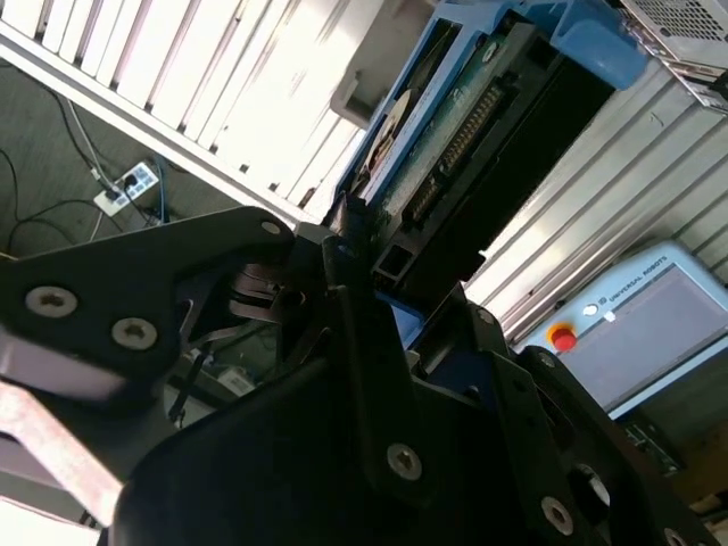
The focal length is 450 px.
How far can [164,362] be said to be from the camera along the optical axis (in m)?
0.066

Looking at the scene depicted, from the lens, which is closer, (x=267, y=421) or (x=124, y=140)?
(x=267, y=421)

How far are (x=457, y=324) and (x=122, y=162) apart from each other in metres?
1.530

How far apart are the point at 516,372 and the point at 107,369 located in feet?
0.261

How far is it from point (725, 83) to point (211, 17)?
1.493 feet

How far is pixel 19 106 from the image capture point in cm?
132.1

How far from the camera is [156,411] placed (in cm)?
6.8

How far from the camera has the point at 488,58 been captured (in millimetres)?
115

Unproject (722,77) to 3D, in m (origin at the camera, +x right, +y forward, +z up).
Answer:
(0.275, 0.340, 0.147)

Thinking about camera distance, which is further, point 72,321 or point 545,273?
point 545,273

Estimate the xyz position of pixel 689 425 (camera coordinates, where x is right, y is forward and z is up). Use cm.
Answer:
(143.1, 194.5, -67.7)

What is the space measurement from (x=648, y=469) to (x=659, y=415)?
2266 mm

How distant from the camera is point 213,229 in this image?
0.098 meters

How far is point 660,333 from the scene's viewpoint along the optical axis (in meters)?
0.597

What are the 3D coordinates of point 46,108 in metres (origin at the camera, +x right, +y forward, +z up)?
(-0.936, 1.323, 0.482)

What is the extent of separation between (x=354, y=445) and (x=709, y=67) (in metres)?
0.465

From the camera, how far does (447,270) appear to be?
12.3cm

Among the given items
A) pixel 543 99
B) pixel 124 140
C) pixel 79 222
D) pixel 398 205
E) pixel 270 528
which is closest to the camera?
pixel 270 528

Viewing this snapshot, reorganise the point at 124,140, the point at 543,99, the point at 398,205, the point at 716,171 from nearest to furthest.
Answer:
the point at 543,99
the point at 398,205
the point at 716,171
the point at 124,140

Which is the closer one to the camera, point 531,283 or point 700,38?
point 700,38

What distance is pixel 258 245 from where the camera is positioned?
0.102 m

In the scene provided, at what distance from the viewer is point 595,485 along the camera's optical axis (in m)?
0.095
